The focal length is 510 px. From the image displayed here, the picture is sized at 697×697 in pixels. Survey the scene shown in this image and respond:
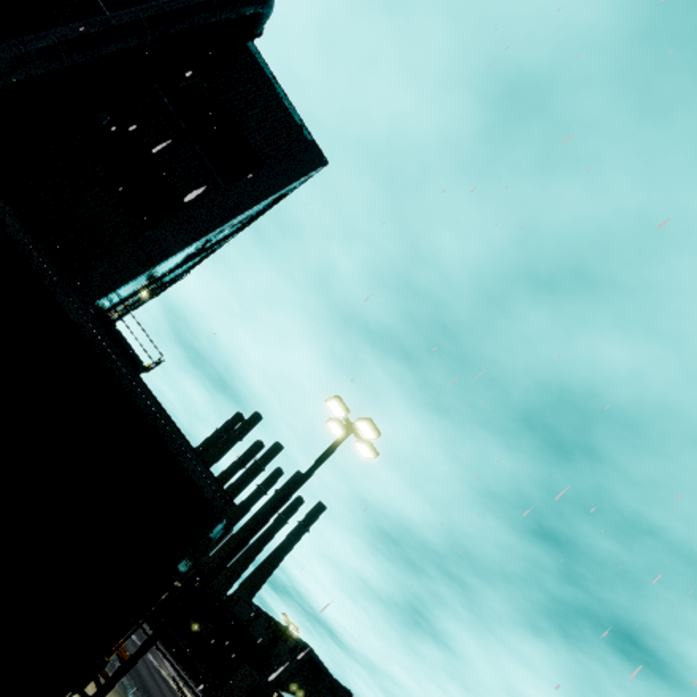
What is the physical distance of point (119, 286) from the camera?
1332cm

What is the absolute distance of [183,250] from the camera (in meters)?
14.4

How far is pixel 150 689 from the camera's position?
28.3 m

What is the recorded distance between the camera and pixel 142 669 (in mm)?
31699
